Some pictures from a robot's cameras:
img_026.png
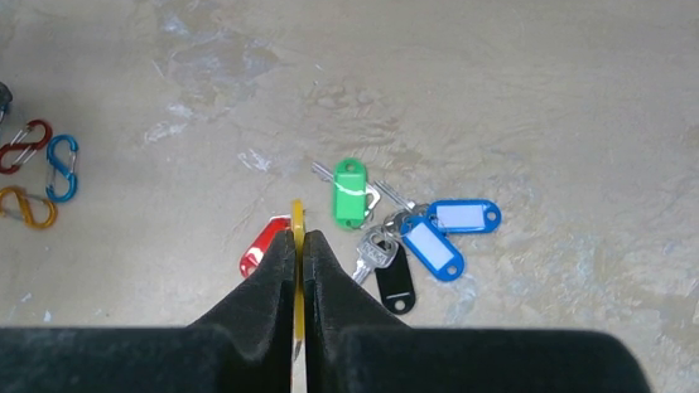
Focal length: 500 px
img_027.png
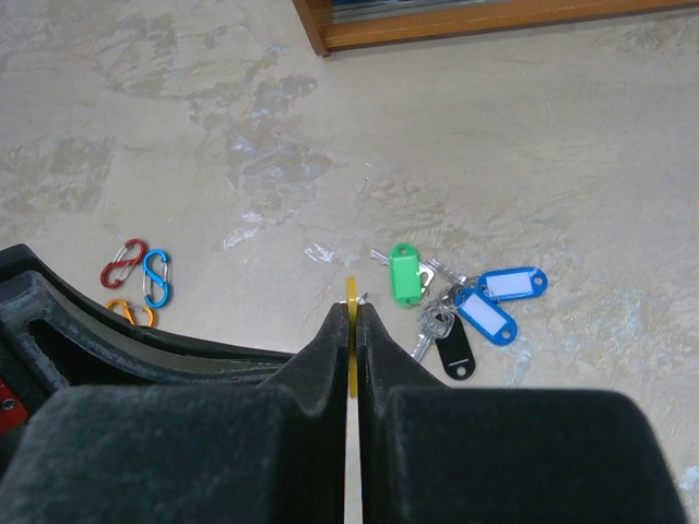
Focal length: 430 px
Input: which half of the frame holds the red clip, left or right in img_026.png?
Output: Left
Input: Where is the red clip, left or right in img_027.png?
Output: Left
